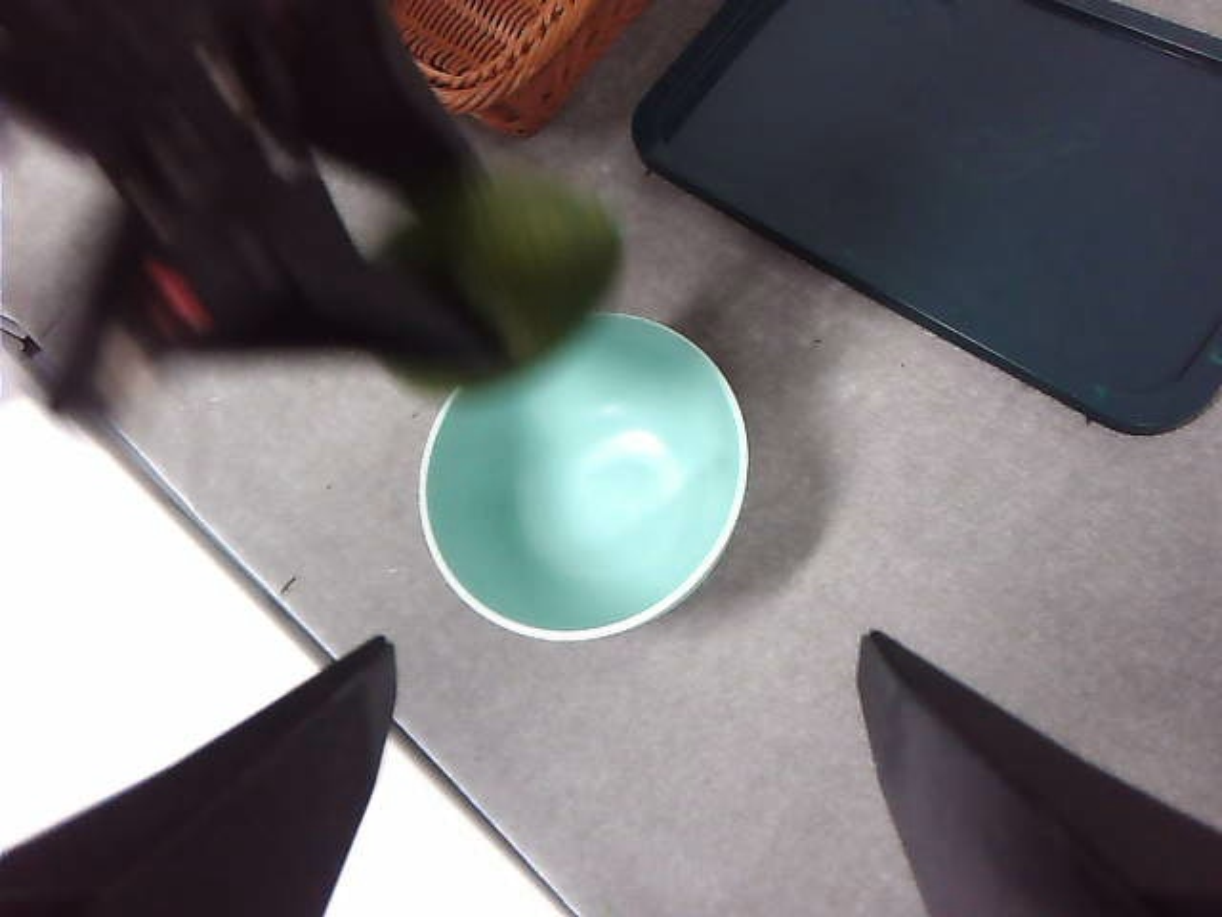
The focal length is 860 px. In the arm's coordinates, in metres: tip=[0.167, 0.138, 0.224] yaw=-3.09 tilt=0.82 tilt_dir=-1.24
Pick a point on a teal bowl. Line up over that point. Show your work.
Teal bowl: pixel (583, 478)
Spot straight below the gripper: (788, 762)
Error right in the picture: about -0.073 m
Error up in the picture: about 0.109 m
Picture right, in the arm's axes = (cos(yaw), sin(yaw)) = (cos(-3.09), sin(-3.09)) = (-0.999, -0.052)
Picture up, in the arm's axes = (-sin(yaw), cos(yaw)) = (0.052, -0.999)
Move = error right * picture right + error up * picture up = -0.073 * (-0.999, -0.052) + 0.109 * (0.052, -0.999) = (0.079, -0.105) m
Target = tip + move = (0.167, 0.138) + (0.079, -0.105) = (0.246, 0.033) m
Length of the move = sqrt(0.079^2 + (-0.105)^2) = 0.131 m
Already lined up (within 0.02 m)? 0.131 >= 0.02, so no
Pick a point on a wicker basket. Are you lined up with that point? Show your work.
Wicker basket: pixel (503, 62)
Spot straight below the gripper: (788, 762)
Error right in the picture: about -0.090 m
Error up in the picture: about 0.271 m
Picture right, in the arm's axes = (cos(yaw), sin(yaw)) = (cos(-3.09), sin(-3.09)) = (-0.999, -0.052)
Picture up, in the arm's axes = (-sin(yaw), cos(yaw)) = (0.052, -0.999)
Move = error right * picture right + error up * picture up = -0.090 * (-0.999, -0.052) + 0.271 * (0.052, -0.999) = (0.104, -0.266) m
Target = tip + move = (0.167, 0.138) + (0.104, -0.266) = (0.271, -0.128) m
Length of the move = sqrt(0.104^2 + (-0.266)^2) = 0.286 m
Lined up (within 0.02 m)? 0.286 >= 0.02, so no
